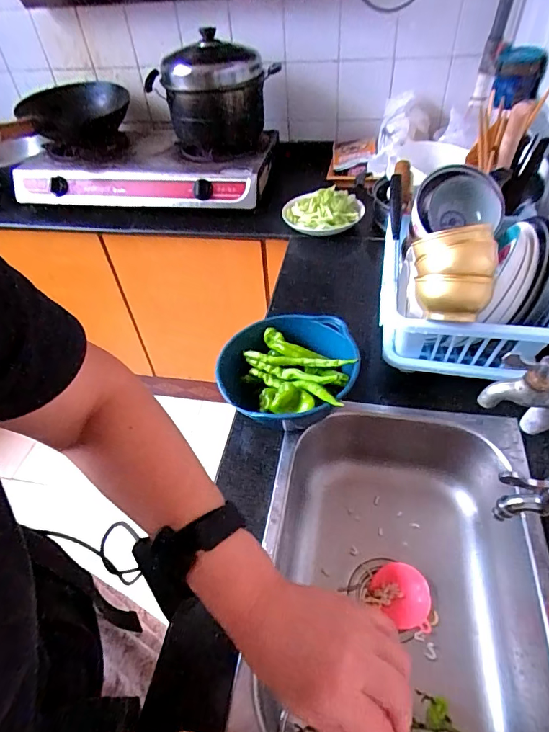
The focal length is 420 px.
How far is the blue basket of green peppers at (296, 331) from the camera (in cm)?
65.4
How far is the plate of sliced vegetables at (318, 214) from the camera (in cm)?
104.7
